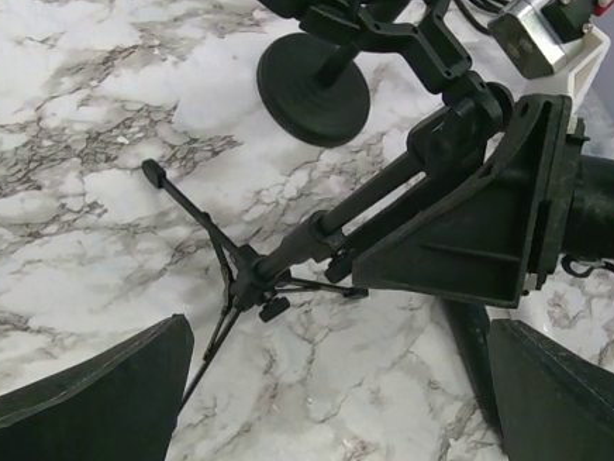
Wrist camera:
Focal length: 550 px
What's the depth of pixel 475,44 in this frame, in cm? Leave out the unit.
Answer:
65.5
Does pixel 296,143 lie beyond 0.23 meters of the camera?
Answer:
yes
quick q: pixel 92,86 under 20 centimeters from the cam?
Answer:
no
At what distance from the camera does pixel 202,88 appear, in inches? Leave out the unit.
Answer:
18.4
